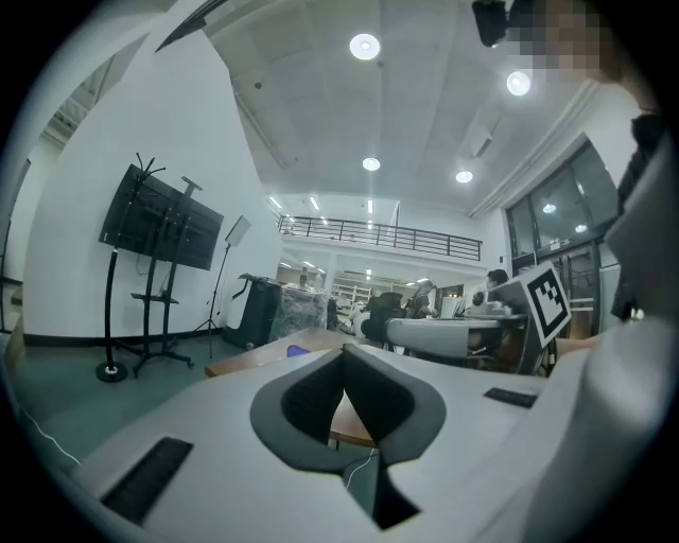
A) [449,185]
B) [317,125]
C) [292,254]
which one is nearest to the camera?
[317,125]

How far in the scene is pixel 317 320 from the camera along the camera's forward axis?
1.815 meters

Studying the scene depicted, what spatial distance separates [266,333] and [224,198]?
1.970 m

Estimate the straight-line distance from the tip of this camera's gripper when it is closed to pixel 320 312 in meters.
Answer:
1.842

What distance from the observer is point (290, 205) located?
25.194 ft

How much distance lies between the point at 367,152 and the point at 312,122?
1931mm

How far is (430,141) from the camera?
11.394 ft

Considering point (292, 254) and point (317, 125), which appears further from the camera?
point (292, 254)

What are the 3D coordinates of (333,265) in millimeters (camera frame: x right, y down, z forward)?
(-247, -70, 5024)

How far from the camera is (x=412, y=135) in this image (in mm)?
3508

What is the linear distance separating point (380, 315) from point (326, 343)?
705mm

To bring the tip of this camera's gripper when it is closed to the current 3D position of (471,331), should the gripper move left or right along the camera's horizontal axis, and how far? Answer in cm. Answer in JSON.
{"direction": "right", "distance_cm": 10.2}

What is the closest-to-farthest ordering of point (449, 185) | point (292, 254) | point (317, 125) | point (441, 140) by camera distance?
point (441, 140)
point (317, 125)
point (449, 185)
point (292, 254)

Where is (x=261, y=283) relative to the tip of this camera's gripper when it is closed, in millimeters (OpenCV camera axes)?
(-1094, 162, 1929)

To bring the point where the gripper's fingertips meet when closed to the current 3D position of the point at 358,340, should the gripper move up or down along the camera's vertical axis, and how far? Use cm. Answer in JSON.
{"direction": "down", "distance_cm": 49.3}

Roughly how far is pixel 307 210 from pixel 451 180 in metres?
6.503

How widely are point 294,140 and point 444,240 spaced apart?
605.1cm

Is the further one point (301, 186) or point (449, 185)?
point (301, 186)

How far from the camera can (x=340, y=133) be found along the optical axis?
3.990 meters

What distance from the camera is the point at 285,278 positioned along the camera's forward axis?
21.837ft

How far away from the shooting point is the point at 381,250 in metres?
4.841

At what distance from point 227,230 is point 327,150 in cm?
446.9

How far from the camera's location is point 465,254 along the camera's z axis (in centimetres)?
464.0

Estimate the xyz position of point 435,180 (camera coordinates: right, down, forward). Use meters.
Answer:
(3.191, -2.964, 4.601)

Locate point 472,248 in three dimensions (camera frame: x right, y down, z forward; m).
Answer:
(4.532, -0.664, 4.625)

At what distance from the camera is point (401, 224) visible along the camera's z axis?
5.389m

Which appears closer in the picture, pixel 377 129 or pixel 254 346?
pixel 254 346
